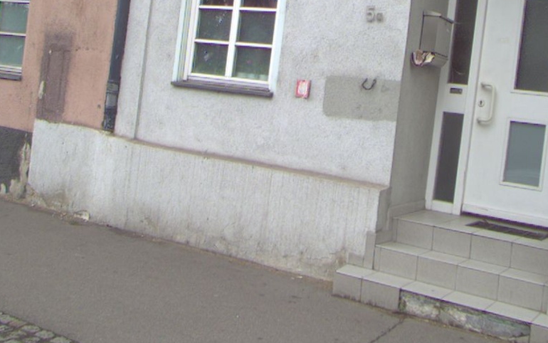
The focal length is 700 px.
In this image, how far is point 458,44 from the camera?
6291mm

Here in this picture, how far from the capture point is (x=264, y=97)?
6.29m

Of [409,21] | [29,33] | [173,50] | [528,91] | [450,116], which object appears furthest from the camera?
[29,33]

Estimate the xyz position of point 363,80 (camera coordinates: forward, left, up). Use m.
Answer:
(5.75, -0.74, 0.72)

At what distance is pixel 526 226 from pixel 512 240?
0.22 metres

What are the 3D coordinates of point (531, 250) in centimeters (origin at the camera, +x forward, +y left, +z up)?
(518, -188, -55)

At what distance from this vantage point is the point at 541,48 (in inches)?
281

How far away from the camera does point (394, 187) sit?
5699 millimetres

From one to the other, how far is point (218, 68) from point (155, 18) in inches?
33.6

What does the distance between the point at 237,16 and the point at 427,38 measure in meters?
1.84

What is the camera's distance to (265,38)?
671 cm

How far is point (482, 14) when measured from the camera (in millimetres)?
7384

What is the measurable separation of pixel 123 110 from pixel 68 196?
41.9 inches

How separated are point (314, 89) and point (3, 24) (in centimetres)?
435

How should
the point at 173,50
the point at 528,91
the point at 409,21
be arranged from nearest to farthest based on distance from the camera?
the point at 409,21 < the point at 528,91 < the point at 173,50

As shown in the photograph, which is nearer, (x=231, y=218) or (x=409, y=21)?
(x=409, y=21)

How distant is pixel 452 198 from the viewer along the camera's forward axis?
7.01 m

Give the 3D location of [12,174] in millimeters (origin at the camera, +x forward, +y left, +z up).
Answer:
(7879, 2914, -29)

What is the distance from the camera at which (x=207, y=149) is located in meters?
6.65

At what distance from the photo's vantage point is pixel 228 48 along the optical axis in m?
6.58

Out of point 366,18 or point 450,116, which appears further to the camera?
point 450,116

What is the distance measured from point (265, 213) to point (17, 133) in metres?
3.39

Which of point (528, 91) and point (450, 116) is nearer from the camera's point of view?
point (528, 91)
